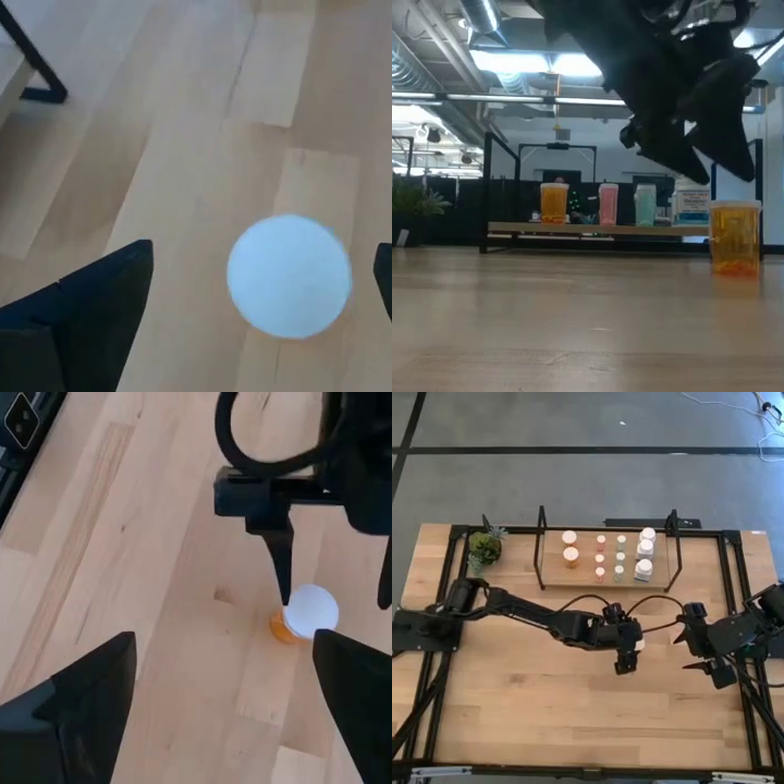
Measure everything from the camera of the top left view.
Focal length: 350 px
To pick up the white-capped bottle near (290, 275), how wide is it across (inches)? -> Best guess: 1.8 inches.
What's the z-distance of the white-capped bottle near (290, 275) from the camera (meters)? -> About 0.127 meters from the camera.
